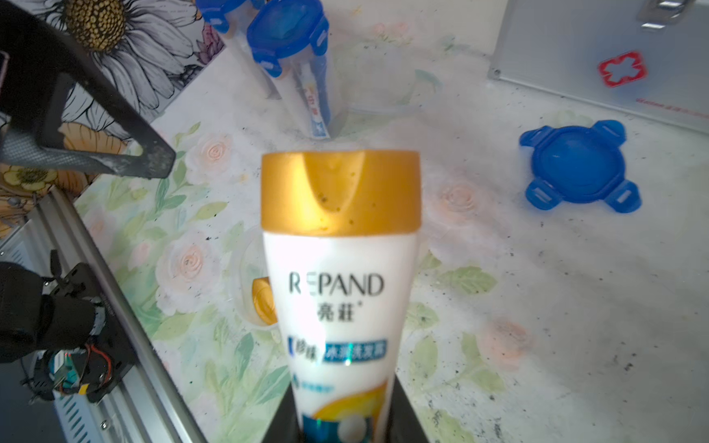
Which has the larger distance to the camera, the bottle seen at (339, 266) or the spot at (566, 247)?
the spot at (566, 247)
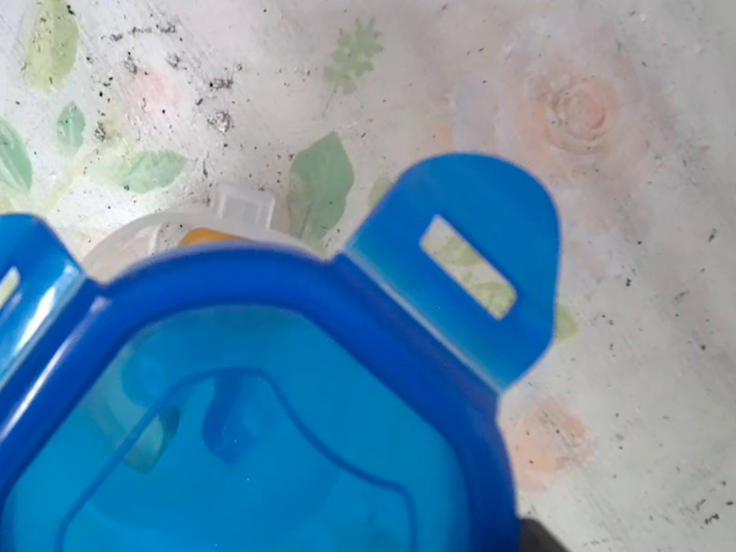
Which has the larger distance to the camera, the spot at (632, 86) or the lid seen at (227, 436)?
the spot at (632, 86)
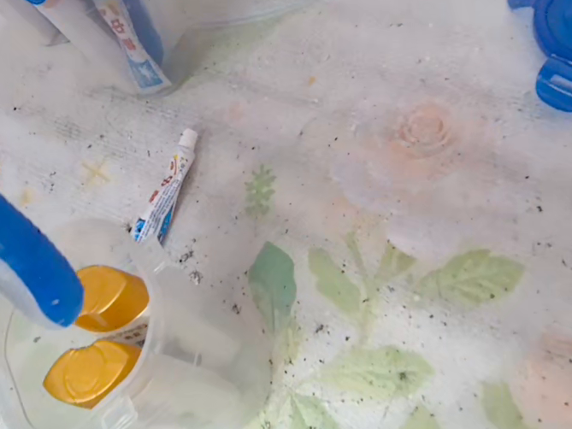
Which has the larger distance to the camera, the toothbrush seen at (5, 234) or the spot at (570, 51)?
the spot at (570, 51)
